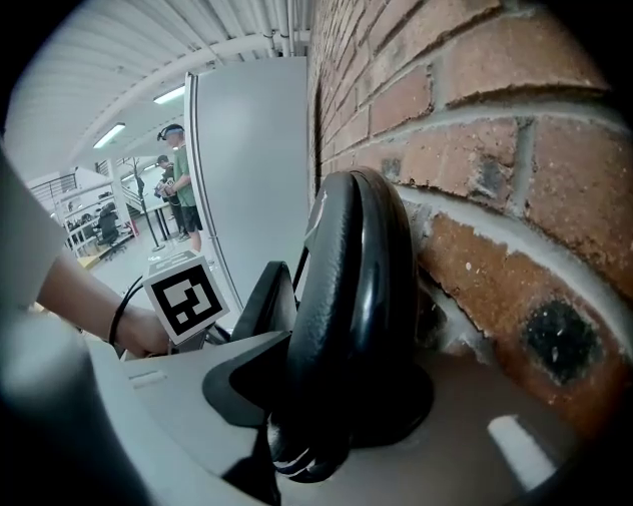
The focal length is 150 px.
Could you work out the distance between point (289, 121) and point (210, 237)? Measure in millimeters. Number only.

661

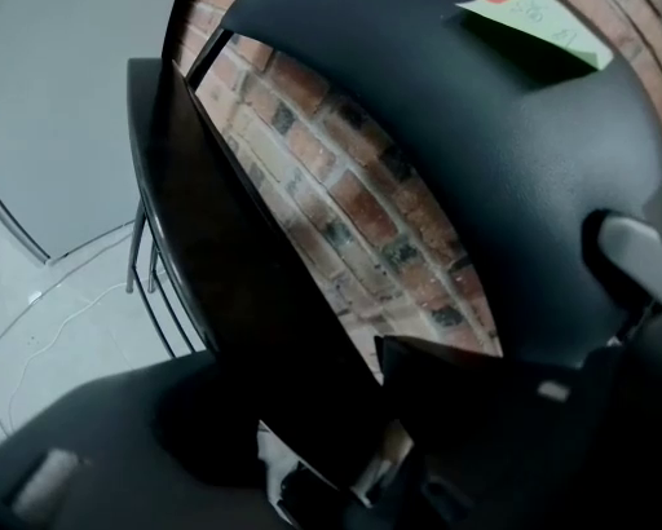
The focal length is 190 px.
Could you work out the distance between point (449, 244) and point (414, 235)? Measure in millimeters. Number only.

41

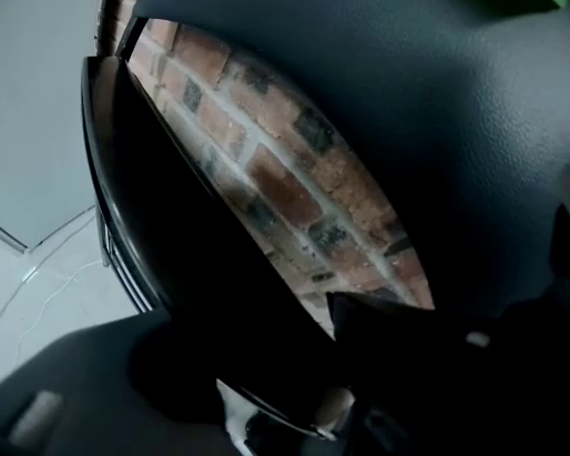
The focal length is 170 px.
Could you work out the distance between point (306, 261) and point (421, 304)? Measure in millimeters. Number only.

162

